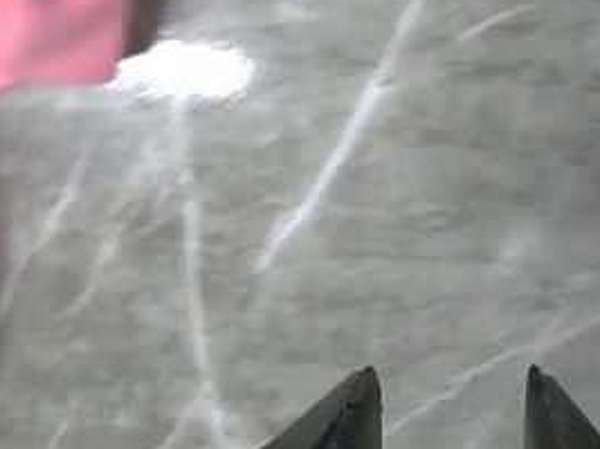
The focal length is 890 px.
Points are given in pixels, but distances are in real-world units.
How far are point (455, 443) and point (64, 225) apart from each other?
0.119m

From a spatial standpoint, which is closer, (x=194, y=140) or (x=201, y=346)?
(x=194, y=140)

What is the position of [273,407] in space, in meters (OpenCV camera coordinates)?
(-0.007, 0.051, 0.249)

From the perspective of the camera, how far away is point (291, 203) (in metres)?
0.224

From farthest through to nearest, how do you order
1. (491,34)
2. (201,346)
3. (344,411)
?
(201,346) → (491,34) → (344,411)

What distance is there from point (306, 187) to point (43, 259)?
0.227ft

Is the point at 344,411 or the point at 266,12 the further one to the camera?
the point at 266,12

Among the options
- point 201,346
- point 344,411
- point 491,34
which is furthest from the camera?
point 201,346

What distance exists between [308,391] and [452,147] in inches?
3.17

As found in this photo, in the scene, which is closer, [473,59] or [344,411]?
[344,411]

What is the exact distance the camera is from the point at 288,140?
21.8 centimetres

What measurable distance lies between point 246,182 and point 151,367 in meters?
0.060

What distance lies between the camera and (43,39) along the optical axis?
18.5 cm

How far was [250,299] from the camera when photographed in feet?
0.775

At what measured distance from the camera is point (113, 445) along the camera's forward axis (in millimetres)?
260

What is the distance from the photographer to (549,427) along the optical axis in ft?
0.367

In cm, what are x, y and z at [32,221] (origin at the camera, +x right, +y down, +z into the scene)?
(-6.4, 0.0, 23.4)

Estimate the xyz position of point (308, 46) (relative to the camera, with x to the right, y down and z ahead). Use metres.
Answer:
(0.003, -0.040, 0.208)

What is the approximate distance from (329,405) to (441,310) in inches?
4.27

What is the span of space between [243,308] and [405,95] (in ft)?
0.233

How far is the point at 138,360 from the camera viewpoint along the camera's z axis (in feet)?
0.811

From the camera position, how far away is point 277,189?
0.733ft

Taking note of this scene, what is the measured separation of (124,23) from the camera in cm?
19.6
